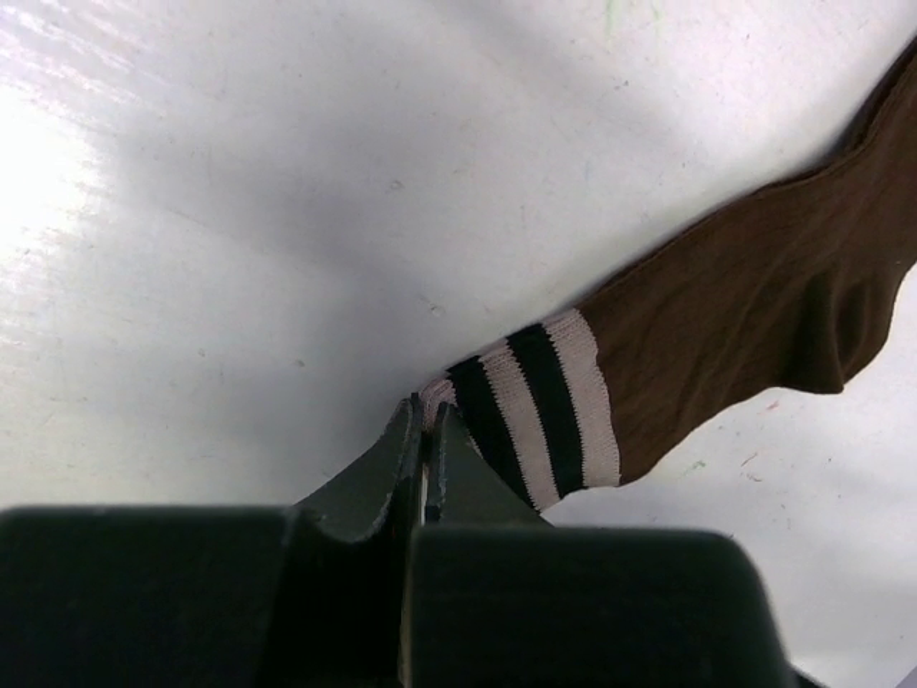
[INFO] the dark brown fabric sock L-R distance from jaws (cm; use signs: + is right): 11.2
[INFO] end effector approach distance the dark brown fabric sock (cm): 5.4
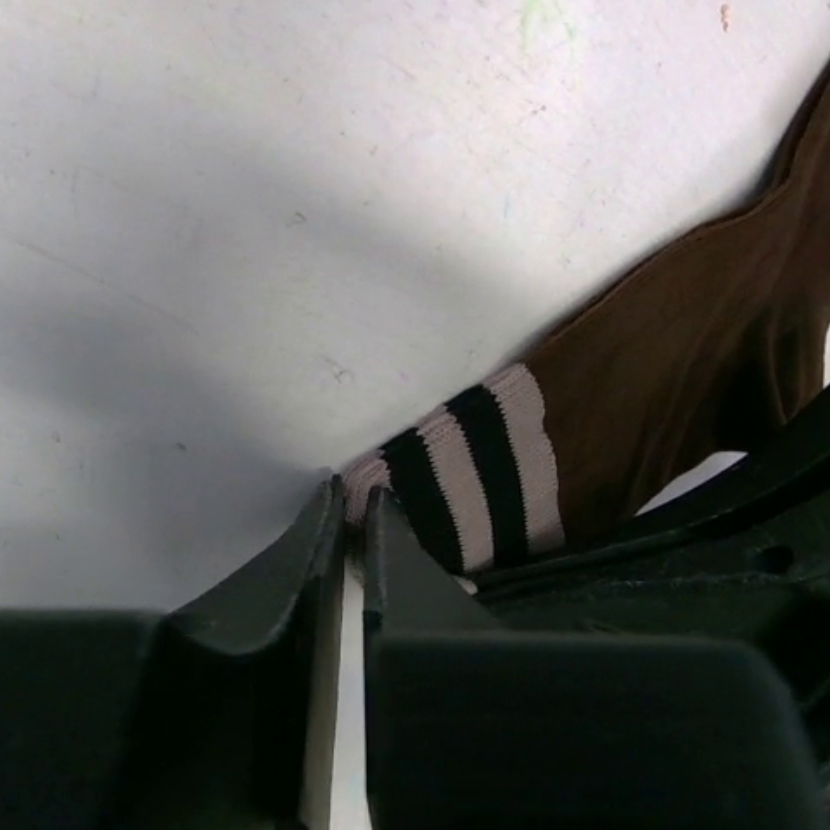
[INFO] the brown sock L-R distance from jaws (cm; positive means right): 9.6
[INFO] end effector approach distance the brown sock (cm): 6.0
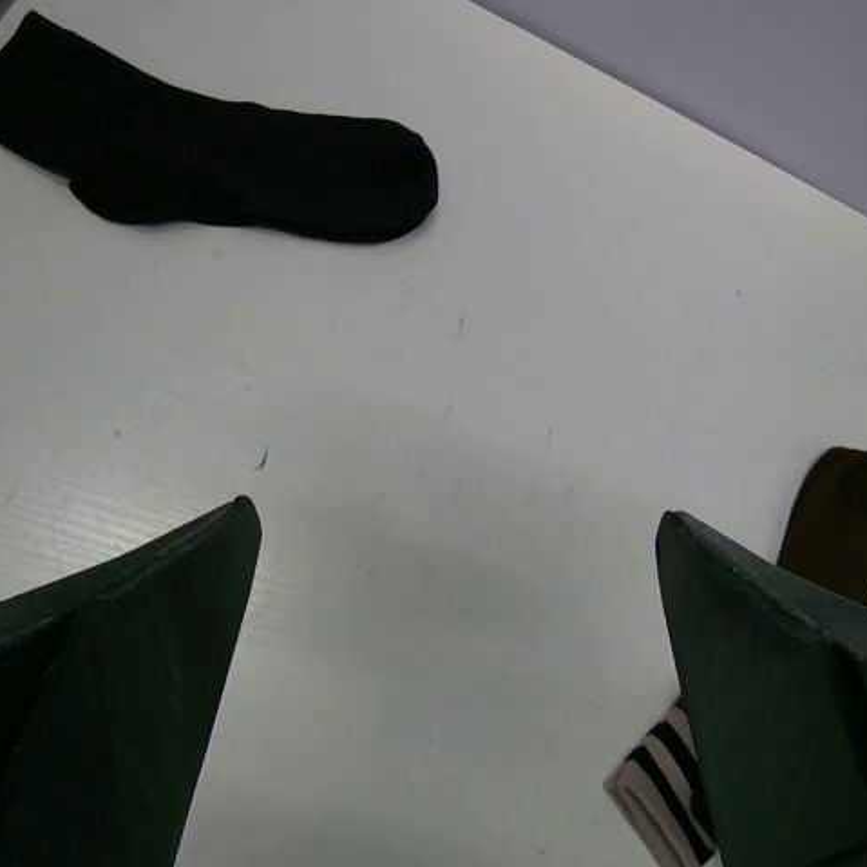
[INFO] the brown sock @ [835, 543] L-R distance from jaws (cm; count right as positive): 23.9
[INFO] end effector approach distance the brown sock @ [835, 543] (cm): 16.8
